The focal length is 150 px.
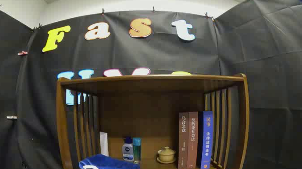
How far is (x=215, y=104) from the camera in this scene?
58.6cm

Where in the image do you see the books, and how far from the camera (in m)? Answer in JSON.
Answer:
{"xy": [195, 139], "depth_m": 0.513}

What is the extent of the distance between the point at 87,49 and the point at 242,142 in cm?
126.8

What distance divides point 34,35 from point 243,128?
77.60 inches

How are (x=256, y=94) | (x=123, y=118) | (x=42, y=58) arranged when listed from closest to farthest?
(x=123, y=118) < (x=256, y=94) < (x=42, y=58)

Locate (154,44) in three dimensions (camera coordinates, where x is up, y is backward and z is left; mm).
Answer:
(394, -1201, -35)

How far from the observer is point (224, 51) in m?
1.19

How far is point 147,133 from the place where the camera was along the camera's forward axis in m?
0.68

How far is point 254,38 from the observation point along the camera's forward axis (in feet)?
2.89

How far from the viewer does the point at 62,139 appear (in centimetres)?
34.3

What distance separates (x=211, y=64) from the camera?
1193 millimetres

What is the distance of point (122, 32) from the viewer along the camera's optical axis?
1.22 metres

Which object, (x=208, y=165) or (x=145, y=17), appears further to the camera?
(x=145, y=17)

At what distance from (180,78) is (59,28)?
58.63 inches

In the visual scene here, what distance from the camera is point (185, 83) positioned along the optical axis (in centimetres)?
46.5

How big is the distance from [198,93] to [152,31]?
822 millimetres

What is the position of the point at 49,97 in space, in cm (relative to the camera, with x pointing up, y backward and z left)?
(-8.3, -101.2, 85.1)

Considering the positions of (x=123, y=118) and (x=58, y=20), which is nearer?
(x=123, y=118)
